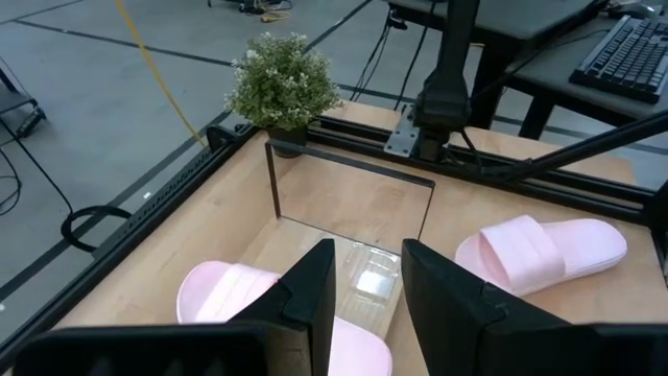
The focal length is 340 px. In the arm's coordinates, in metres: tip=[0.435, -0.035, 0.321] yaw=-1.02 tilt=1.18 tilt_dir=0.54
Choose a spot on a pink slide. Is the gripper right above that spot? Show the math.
Pink slide: pixel (527, 255)
Spot straight below the gripper: below the picture
Error right in the picture: about 0.241 m
Error up in the picture: about 0.195 m
Picture right, in the arm's axes = (cos(yaw), sin(yaw)) = (cos(-1.02), sin(-1.02)) = (0.523, -0.852)
Picture up, in the arm's axes = (-sin(yaw), cos(yaw)) = (0.852, 0.523)
Move = error right * picture right + error up * picture up = 0.241 * (0.523, -0.852) + 0.195 * (0.852, 0.523) = (0.292, -0.103) m
New position = tip + move = (0.435, -0.035) + (0.292, -0.103) = (0.727, -0.138) m
Length of the move = sqrt(0.292^2 + (-0.103)^2) = 0.310 m
Lined up (within 0.02 m)? 0.310 >= 0.02, so no
